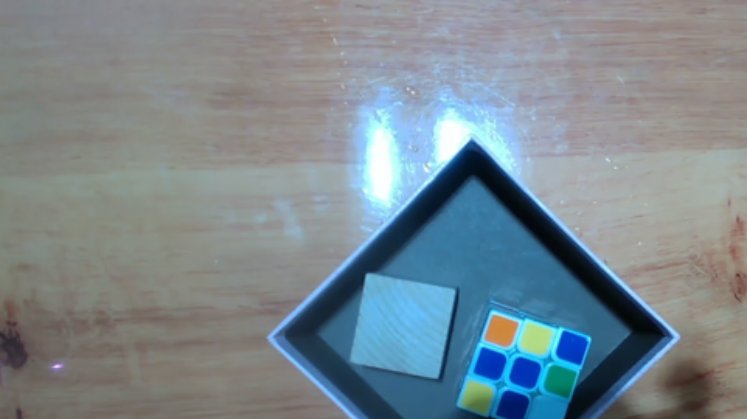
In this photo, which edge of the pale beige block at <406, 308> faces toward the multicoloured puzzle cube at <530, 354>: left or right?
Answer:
right
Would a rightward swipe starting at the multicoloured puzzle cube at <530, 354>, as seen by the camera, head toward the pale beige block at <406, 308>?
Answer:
no
